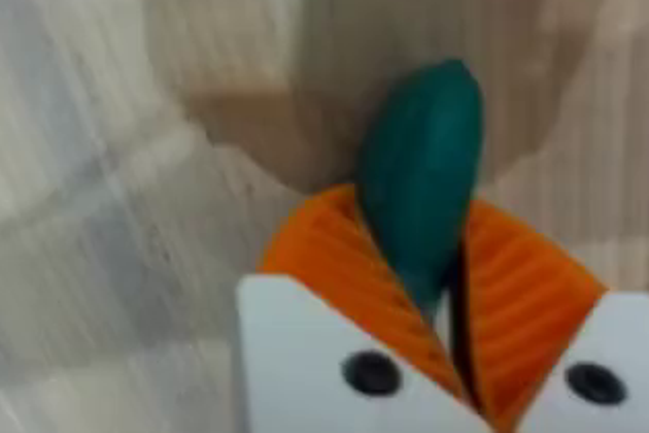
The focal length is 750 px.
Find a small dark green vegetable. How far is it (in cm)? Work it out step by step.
Pixel: (425, 176)
Edge pixels: (355, 169), (472, 196)
Span in the image = sqrt((472 - 355)^2 + (196 - 169)^2) = 120 px
Real span: about 2.9 cm
Depth = focal length * real span / span in the image = 750 * 2.9 / 120 = 18.1 cm
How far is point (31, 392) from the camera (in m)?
0.246
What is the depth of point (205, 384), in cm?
24.7
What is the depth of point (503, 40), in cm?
18.0
